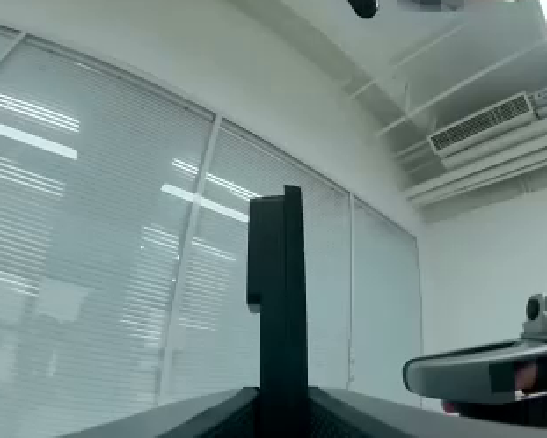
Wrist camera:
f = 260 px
Pick the nearer of the surface at 69,278 and the surface at 426,338.
[A] the surface at 426,338 [B] the surface at 69,278
Answer:
[B]
what's the real distance the surface at 287,87 to the surface at 426,338
[A] 3.9 metres [B] 6.3 metres [C] 1.5 metres [D] 2.4 metres
Answer:
[D]
Depth order question: does the surface at 287,87 come after the surface at 435,208 going away from the camera?
[A] Yes [B] No
Answer:
[B]
What's the depth of the surface at 196,115 in this frame?
[A] 2.8 metres [B] 0.7 metres [C] 5.6 metres [D] 1.4 metres
Answer:
[D]
Find the distance between the surface at 65,262 and the camera.
[A] 0.8 metres [B] 0.2 metres [C] 0.4 metres
Answer:
[A]
From where this photo was taken, how far away is the surface at 153,345?
[A] 0.5 metres [B] 0.9 metres
Answer:
[B]
